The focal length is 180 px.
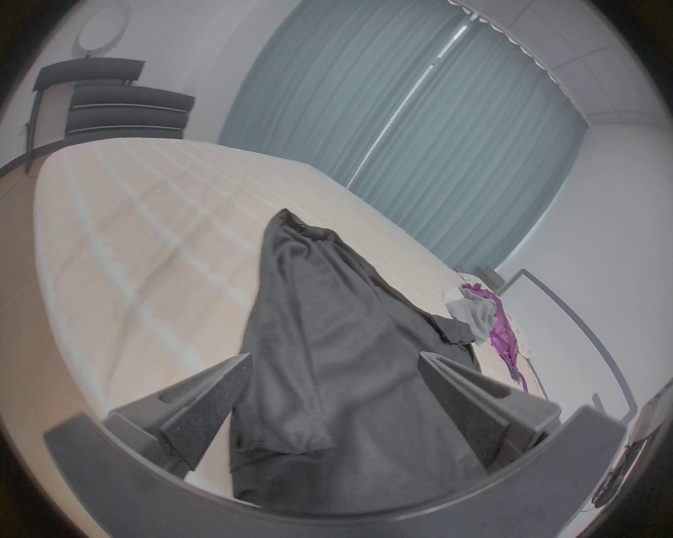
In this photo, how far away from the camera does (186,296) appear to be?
0.135m

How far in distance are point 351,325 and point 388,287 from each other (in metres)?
0.153

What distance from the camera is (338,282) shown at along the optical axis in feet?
0.909

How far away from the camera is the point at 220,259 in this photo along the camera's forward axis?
0.620ft

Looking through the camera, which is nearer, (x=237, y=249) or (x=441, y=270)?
(x=237, y=249)

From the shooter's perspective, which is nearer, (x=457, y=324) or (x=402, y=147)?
(x=457, y=324)

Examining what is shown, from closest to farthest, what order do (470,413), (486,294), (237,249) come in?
(470,413), (237,249), (486,294)

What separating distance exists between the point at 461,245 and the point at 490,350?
1.356 m

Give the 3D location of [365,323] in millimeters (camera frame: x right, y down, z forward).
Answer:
(38, 72, 238)

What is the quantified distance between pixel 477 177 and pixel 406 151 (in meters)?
0.672

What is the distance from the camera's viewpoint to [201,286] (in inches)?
5.96

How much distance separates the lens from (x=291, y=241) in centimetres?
29.0

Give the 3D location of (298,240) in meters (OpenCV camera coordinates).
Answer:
(-0.066, -0.050, 0.307)

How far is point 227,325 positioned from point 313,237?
9.26 inches

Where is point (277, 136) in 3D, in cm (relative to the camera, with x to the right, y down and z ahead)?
(-58.9, -132.6, 150.1)

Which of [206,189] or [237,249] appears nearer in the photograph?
[237,249]

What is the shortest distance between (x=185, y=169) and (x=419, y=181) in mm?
1626

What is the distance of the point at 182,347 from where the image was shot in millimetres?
106

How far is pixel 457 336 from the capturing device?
1.167ft

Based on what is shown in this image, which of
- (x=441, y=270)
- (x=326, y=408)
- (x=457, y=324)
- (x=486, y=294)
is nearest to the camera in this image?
(x=326, y=408)

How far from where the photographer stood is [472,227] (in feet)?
4.732

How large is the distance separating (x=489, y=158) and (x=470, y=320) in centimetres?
159.6

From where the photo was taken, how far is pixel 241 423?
90 millimetres
